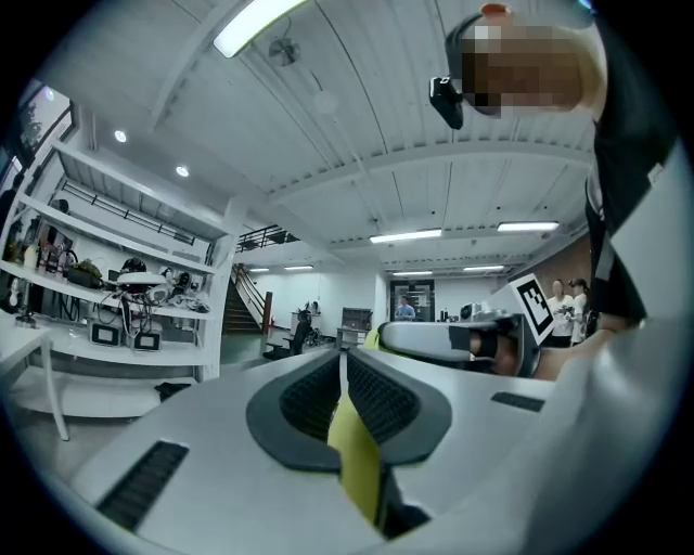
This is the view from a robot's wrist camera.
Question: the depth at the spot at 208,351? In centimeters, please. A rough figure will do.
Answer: 146 centimeters

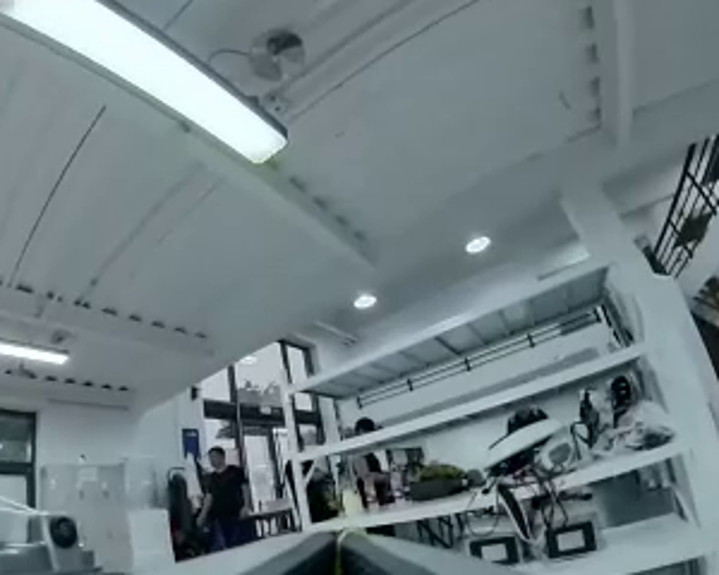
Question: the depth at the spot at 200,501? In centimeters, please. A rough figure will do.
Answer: 383 centimeters

